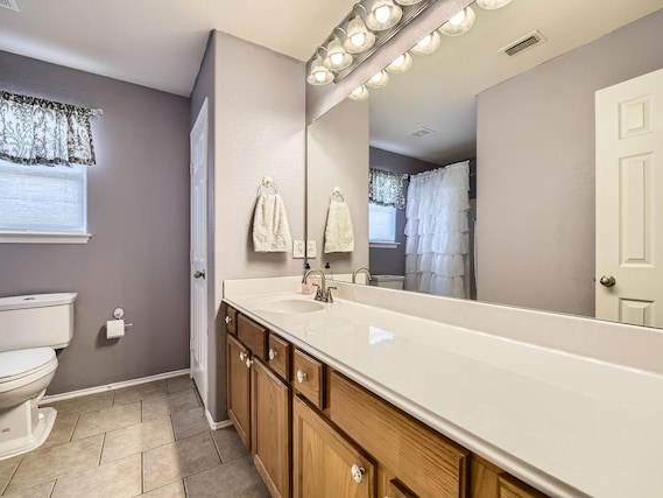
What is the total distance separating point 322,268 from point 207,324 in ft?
2.57

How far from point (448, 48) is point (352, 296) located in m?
1.19

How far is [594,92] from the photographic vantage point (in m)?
0.76

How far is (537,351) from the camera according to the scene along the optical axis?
785 millimetres

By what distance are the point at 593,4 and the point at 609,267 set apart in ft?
2.24

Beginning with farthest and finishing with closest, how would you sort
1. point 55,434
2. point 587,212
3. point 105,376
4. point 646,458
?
point 105,376, point 55,434, point 587,212, point 646,458

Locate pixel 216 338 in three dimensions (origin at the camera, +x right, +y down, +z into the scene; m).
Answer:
(-0.68, 0.53, 1.88)

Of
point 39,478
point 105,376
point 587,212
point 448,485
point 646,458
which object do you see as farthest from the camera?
point 105,376

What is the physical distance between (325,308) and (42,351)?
176 cm

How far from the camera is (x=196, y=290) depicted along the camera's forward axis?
7.95 ft

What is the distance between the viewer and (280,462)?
3.63 ft

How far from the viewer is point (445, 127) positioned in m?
1.19

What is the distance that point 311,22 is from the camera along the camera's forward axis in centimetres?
174

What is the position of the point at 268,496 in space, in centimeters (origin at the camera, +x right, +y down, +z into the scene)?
(-27, 107, 136)

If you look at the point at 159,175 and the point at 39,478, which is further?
the point at 159,175

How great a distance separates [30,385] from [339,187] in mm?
1937

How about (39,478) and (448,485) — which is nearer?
(448,485)

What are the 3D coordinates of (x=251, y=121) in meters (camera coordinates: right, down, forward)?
(-0.49, -0.78, 1.92)

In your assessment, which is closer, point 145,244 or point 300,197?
point 300,197

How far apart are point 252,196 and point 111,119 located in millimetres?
1410

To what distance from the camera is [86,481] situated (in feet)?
4.86

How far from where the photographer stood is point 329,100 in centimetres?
187

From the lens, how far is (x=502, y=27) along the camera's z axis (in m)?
0.99
